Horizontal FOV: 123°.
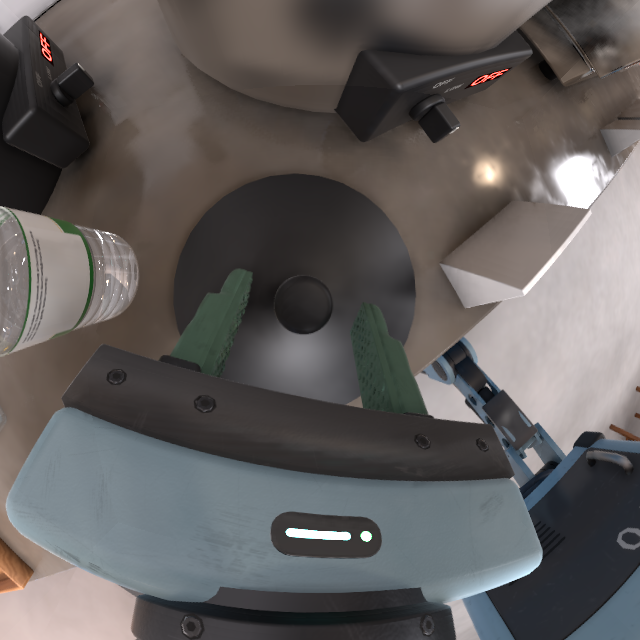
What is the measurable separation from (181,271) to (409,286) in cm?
15.6

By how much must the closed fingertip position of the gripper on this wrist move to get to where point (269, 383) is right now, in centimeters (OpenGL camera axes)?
(-2.5, -5.0, -4.0)

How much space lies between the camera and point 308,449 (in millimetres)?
55

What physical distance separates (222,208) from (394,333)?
0.472 ft

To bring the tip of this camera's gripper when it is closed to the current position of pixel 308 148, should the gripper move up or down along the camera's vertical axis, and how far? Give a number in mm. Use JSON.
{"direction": "up", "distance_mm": 112}

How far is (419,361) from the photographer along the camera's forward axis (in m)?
0.222

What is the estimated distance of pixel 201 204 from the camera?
0.183 meters

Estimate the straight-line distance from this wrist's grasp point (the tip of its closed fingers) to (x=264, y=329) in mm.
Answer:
40

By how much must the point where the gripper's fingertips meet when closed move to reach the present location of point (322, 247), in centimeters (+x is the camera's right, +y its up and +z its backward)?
(1.0, 3.6, -2.6)

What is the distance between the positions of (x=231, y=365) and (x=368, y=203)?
142 mm

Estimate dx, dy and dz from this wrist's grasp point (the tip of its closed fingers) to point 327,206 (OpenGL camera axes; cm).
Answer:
(1.3, 6.4, -3.0)

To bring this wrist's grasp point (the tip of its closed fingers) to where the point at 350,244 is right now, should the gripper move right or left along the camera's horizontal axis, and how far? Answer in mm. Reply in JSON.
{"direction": "right", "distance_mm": 27}

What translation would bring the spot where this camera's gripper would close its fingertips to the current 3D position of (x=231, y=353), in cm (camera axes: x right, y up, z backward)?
(-4.8, -3.0, -3.2)

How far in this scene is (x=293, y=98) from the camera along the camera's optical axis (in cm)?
15.6

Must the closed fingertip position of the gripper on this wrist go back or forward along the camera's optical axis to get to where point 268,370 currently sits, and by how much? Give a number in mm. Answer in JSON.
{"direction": "forward", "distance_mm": 35}

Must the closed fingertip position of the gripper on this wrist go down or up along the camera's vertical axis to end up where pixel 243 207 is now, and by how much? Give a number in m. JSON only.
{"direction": "up", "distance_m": 0.063}

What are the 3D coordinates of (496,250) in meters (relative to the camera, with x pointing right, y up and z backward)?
(0.123, 0.048, -0.179)

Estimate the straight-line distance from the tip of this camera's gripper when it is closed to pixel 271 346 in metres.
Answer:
0.045

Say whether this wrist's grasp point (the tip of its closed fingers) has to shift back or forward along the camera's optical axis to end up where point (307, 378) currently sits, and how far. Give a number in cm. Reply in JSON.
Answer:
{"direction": "forward", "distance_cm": 4.0}

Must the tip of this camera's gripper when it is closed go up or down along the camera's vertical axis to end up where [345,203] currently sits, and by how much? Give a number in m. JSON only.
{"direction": "up", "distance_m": 0.068}
